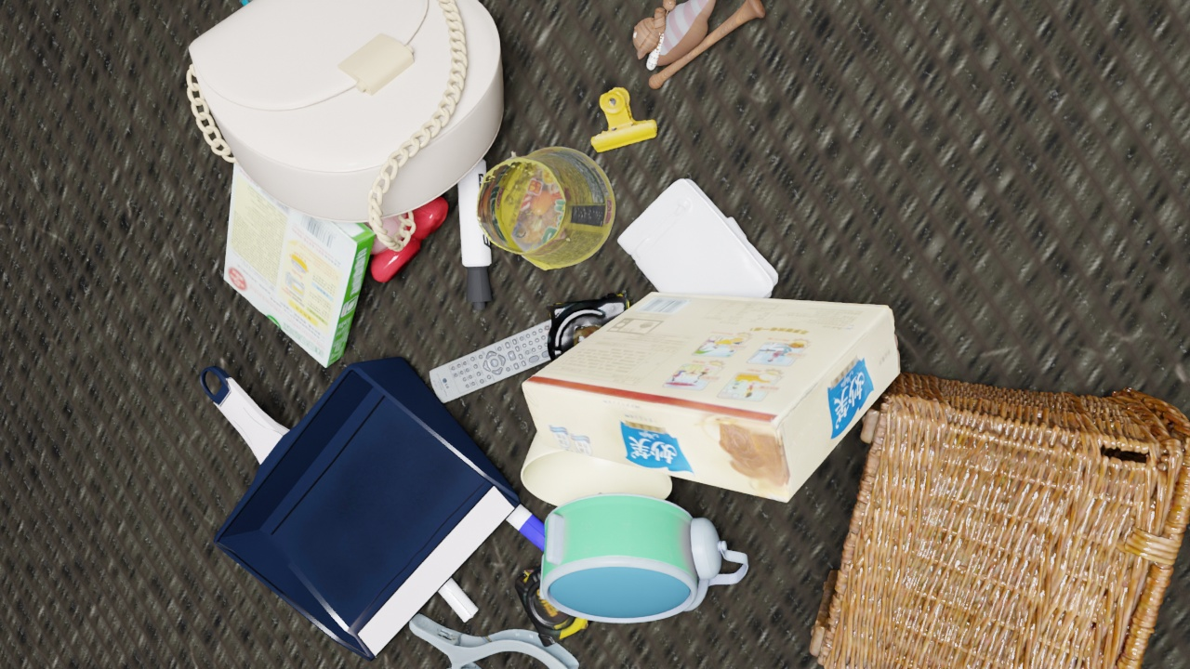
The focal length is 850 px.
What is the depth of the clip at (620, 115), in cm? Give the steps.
Edges: (592, 136), (655, 136)
Physical span ≈ 5.0 cm
Span in pixels = 655 − 592 = 63 px
Depth = focal length × physical span / span in pixels = 850 × 5.0 / 63 = 67.5 cm
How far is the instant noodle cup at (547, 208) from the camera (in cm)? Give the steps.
Edges: (477, 208), (616, 208)
Physical span ≈ 10.7 cm
Span in pixels = 616 − 477 = 139 px
Depth = focal length × physical span / span in pixels = 850 × 10.7 / 139 = 65.4 cm
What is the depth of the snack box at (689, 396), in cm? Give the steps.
Edges: (523, 384), (872, 405)
Physical span ≈ 23.7 cm
Span in pixels = √((872 − 523)² + (405 − 384)²) = 350 px
Depth = focal length × physical span / span in pixels = 850 × 23.7 / 350 = 57.6 cm
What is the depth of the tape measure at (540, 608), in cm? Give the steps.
Edges: (517, 576), (573, 635)
Physical span ≈ 7.0 cm
Span in pixels = √((573 − 517)² + (635 − 576)²) = 81 px
Depth = focal length × physical span / span in pixels = 850 × 7.0 / 81 = 73.5 cm
